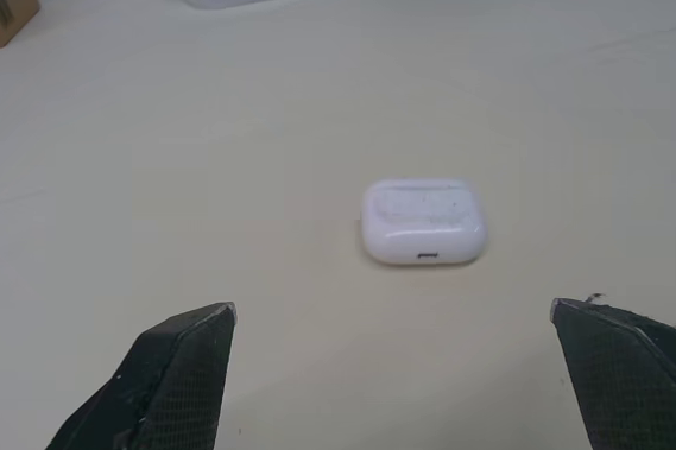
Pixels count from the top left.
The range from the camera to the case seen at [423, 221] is 20 cm.
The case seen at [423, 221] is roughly 5 cm across.
